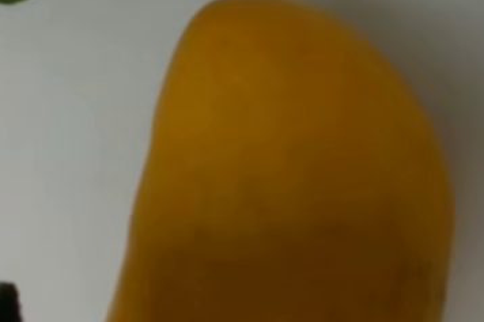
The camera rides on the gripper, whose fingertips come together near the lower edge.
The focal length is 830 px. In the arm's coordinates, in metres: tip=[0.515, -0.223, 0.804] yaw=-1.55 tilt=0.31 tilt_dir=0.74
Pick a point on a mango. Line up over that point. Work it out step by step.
Mango: at (282, 230)
Spot straight below the gripper: (315, 279)
Gap right in the picture ≈ -0.006 m
Gap up in the picture ≈ 0.007 m
Picture right, in the arm's axes = (cos(yaw), sin(yaw)) = (cos(-1.55), sin(-1.55)) = (0.021, -1.000)
Picture up, in the arm's axes = (-sin(yaw), cos(yaw)) = (1.000, 0.021)
Move = gap right × picture right + gap up × picture up = -0.006 × (0.021, -1.000) + 0.007 × (1.000, 0.021) = (0.007, 0.006) m
New position = tip + move = (0.515, -0.223) + (0.007, 0.006) = (0.522, -0.217) m
Length of the move = √(0.007² + 0.006²) = 0.009 m
Lined up to begin with (within 0.02 m)? 0.009 < 0.02, so yes
